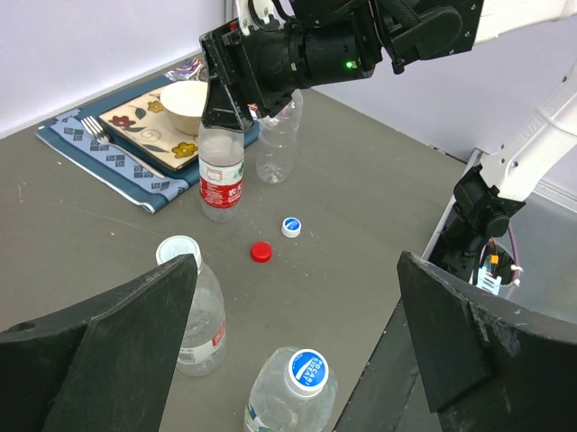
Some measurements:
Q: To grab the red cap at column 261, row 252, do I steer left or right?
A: It's left for the red cap at column 261, row 252.
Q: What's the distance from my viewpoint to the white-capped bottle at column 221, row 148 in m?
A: It's about 0.454 m away.
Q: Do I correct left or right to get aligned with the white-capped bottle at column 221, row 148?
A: I'm going with left.
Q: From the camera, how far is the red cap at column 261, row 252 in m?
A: Approximately 0.531 m.
